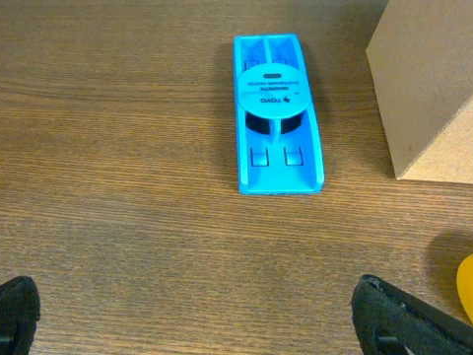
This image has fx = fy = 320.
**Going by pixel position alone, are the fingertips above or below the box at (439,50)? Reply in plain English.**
The fingertips appear below the box at (439,50) in the picture.

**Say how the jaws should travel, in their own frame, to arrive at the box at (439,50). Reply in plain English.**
The TCP reaches the box at (439,50) after a tool-frame translation of 13.1cm right, 5.9cm up and 11.4cm forward.

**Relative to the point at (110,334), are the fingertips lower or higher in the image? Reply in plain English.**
In the image, the fingertips appear higher than the point at (110,334).

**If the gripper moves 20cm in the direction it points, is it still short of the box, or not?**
No

